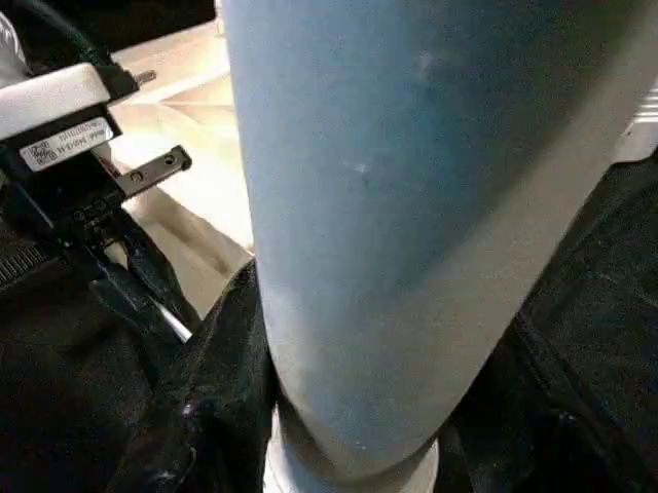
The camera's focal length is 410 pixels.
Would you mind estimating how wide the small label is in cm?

1.0 centimetres.

